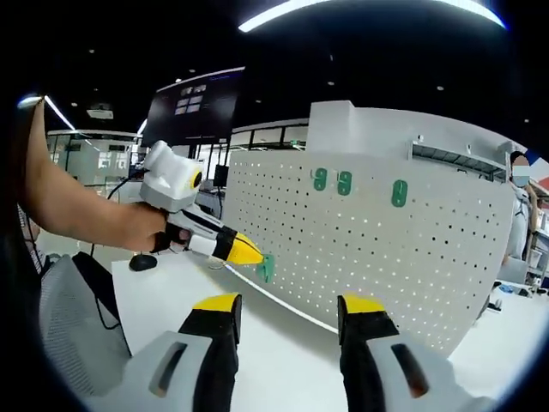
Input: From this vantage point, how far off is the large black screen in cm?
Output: 62.2 cm
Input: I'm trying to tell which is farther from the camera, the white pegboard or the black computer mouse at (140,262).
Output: the black computer mouse
